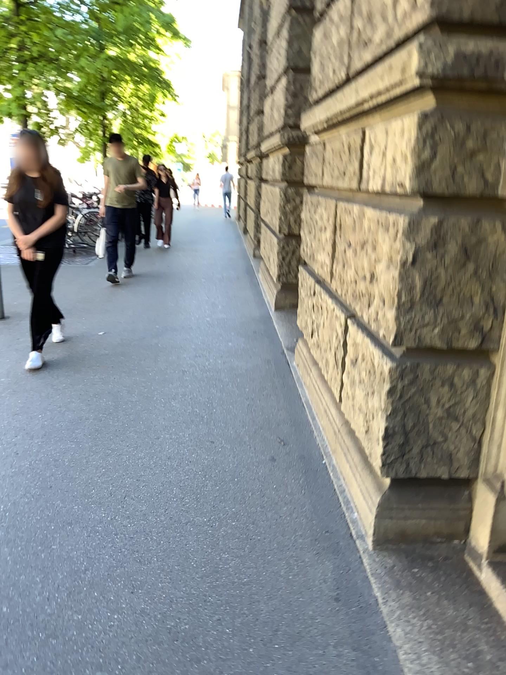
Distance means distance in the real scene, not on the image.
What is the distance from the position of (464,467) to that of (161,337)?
10.4 feet

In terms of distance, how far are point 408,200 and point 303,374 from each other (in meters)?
2.24

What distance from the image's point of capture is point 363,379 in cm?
230

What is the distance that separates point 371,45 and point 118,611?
2.27m

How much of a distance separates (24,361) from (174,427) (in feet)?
5.43

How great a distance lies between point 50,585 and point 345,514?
118cm

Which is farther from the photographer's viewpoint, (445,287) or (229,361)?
(229,361)

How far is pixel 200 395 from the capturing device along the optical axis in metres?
3.62

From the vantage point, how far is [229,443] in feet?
9.86

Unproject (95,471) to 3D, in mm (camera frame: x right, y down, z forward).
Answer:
(-758, 649, 2684)

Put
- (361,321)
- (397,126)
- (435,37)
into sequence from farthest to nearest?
(361,321), (397,126), (435,37)

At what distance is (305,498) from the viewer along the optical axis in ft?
8.21

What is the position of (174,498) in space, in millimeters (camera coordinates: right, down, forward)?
(-353, 717, 2484)

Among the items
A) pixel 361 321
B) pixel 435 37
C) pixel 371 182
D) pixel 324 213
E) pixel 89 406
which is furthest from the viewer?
pixel 89 406

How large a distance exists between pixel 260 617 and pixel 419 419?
0.87m

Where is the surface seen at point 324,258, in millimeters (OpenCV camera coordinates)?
(391, -430, 3146)

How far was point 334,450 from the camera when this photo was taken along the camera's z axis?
2.75 meters

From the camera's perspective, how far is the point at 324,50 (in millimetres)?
3205

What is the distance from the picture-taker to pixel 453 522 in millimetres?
2148

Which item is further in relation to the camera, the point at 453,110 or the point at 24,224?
the point at 24,224

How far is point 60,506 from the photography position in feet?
7.89

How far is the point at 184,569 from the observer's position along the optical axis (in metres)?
2.04
